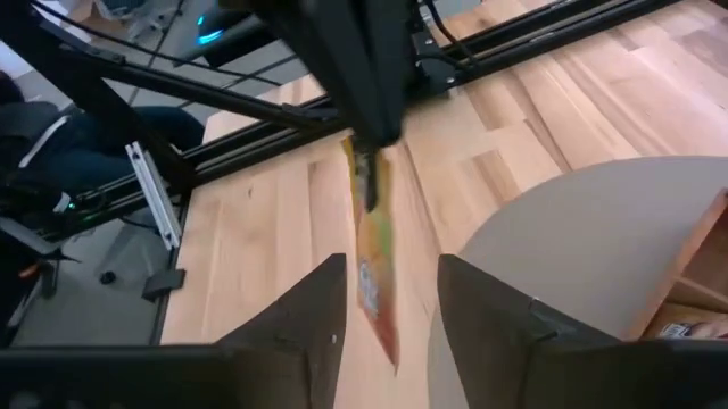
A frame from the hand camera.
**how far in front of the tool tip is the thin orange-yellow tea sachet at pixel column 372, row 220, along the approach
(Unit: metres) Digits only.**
0.012

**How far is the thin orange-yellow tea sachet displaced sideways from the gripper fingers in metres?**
0.007 left

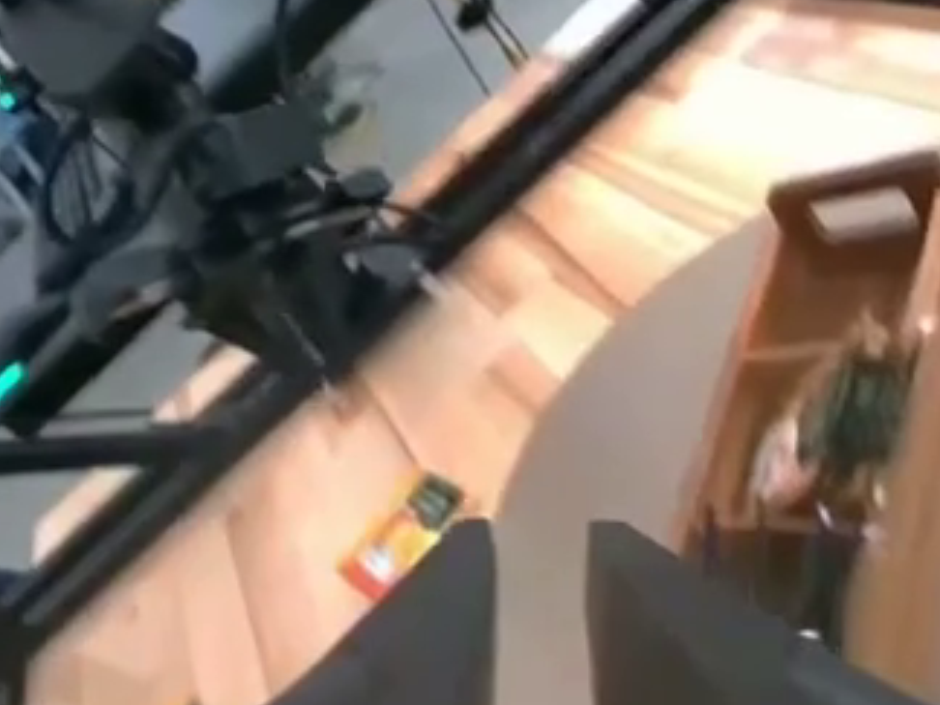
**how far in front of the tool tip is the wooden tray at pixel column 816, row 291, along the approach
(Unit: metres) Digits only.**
0.306

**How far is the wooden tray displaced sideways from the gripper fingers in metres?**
0.147 right

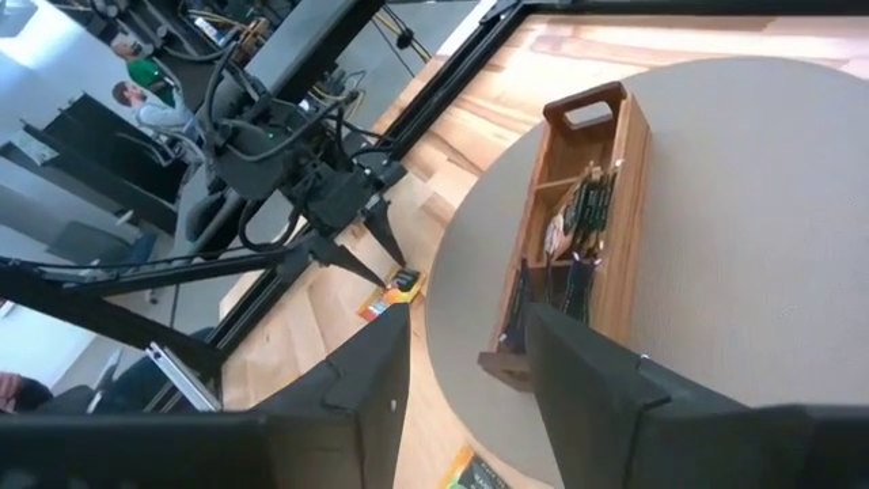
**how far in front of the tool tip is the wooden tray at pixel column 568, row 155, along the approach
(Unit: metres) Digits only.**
0.312

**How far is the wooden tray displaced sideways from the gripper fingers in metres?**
0.115 right

